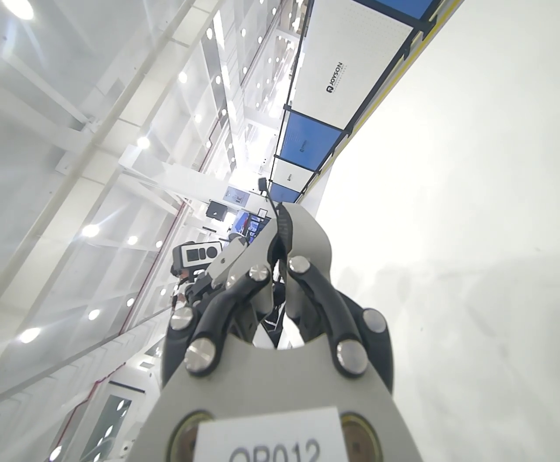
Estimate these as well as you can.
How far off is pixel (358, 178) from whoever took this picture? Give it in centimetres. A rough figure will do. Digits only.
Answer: 41
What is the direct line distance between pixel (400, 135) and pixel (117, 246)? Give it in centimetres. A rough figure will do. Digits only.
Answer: 731
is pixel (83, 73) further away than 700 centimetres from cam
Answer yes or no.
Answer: no
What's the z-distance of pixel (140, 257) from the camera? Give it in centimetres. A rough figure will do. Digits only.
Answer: 666
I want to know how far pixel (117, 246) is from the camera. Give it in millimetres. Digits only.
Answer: 5620
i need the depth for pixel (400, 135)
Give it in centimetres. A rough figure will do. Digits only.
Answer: 31
